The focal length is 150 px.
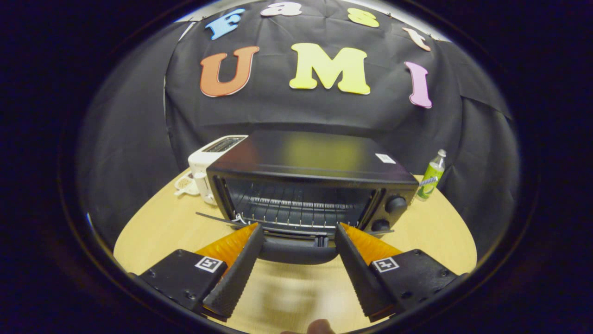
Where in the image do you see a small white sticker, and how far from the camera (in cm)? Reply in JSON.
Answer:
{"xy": [386, 158], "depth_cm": 23.8}

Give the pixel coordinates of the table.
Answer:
[157, 232]

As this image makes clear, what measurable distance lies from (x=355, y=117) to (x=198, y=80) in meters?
0.794

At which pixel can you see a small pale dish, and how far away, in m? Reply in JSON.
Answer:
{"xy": [184, 184], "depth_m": 0.392}

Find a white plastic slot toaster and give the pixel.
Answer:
[209, 162]

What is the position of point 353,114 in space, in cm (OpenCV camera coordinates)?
(21.5, -26.0, 54.7)

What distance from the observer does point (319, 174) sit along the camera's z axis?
184mm

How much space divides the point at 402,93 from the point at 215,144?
2.581 ft

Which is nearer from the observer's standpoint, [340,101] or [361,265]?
[361,265]

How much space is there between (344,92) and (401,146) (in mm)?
389

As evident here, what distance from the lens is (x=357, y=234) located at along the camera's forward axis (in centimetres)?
11.8

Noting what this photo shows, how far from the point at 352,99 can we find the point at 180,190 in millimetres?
751

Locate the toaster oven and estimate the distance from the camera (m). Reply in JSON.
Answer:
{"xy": [310, 185], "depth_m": 0.182}

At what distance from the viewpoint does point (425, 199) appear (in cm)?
35.5

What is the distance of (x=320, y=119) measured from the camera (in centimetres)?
56.3

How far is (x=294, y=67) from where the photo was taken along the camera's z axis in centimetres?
47.9

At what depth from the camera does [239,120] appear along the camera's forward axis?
22.44 inches

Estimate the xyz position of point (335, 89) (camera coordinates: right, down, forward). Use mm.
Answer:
(142, -373, 515)

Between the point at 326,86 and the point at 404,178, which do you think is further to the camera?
the point at 326,86

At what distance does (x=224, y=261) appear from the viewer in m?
0.067

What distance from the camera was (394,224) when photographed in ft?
0.721
